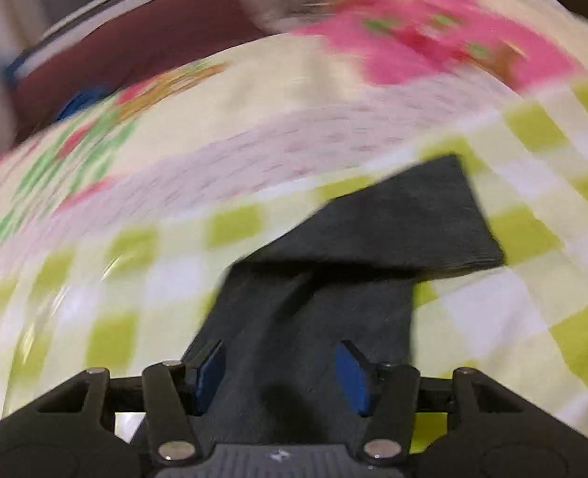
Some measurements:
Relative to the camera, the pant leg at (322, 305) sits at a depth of 0.222 meters.
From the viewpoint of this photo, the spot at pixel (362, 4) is 0.656 meters away.
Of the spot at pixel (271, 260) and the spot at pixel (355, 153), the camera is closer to the spot at pixel (271, 260).
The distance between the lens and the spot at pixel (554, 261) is 0.193 meters.
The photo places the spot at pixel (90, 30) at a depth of 1.519 meters.
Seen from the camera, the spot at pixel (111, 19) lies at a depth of 1.498 meters.
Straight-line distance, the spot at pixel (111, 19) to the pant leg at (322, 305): 2.096 meters.
